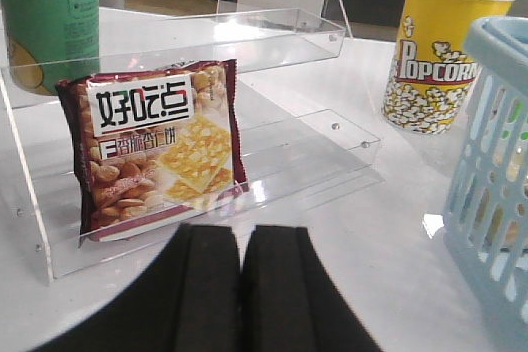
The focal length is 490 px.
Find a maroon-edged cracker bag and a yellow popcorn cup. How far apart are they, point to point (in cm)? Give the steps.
Maroon-edged cracker bag: at (158, 154), depth ≈ 36.9 cm
Yellow popcorn cup: at (445, 50), depth ≈ 55.0 cm
Gap across the image ≈ 31.0 cm
Depth gap = 55.0 - 36.9 = 18.1 cm
Total distance = √(gap across the image² + depth gap²) = √(31.0² + 18.1²) = 35.9 cm
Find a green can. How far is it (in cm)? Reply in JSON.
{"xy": [49, 4], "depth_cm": 33.1}
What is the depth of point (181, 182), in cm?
38.8
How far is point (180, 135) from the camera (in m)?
0.378
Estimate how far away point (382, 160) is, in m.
0.549
